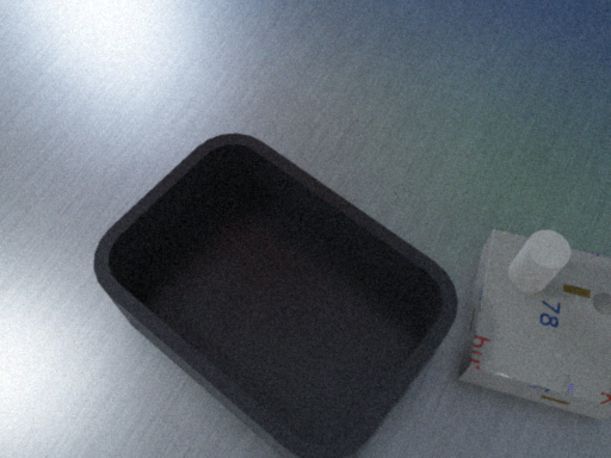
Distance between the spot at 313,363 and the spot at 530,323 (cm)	12.2 cm
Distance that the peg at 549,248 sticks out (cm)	3.4 cm
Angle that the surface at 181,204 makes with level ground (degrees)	90°
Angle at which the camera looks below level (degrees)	63°
